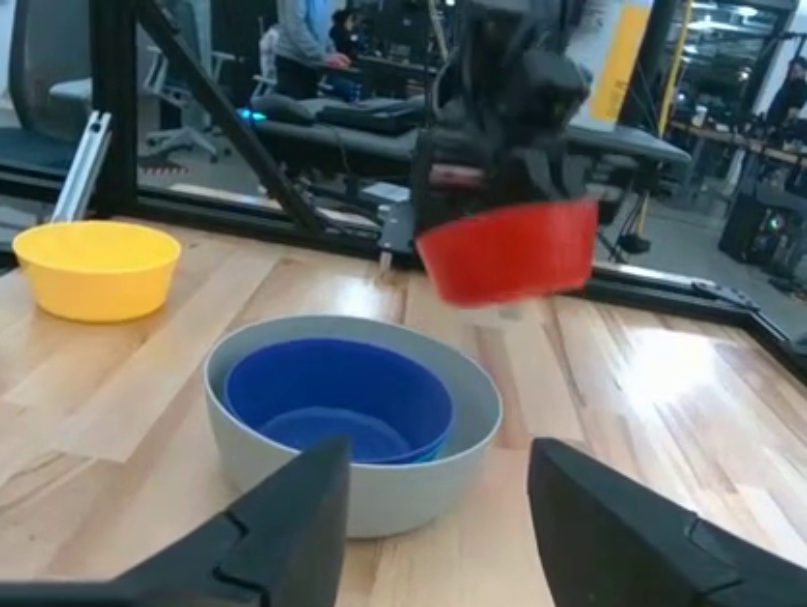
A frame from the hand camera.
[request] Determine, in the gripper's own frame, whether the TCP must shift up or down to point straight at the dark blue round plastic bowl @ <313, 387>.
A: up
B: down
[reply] B
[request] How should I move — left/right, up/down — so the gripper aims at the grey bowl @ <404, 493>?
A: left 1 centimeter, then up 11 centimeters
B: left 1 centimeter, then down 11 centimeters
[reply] B
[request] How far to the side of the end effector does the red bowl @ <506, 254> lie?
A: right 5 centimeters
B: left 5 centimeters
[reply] A
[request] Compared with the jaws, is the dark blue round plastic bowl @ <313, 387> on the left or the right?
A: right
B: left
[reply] B
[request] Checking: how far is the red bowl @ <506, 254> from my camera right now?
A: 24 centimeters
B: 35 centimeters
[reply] B
